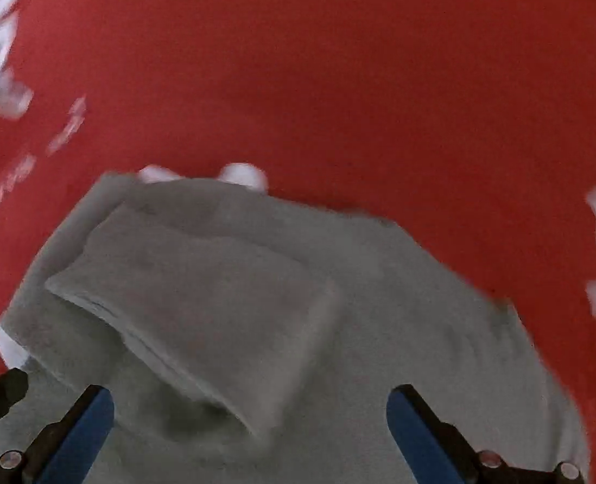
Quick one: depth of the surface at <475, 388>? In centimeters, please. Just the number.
18.5
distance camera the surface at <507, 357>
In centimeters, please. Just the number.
20.2
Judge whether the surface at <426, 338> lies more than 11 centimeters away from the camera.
yep
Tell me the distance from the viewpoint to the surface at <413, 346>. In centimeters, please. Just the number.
19.8
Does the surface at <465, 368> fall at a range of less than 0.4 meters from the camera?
yep
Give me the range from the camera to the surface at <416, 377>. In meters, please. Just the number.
0.187
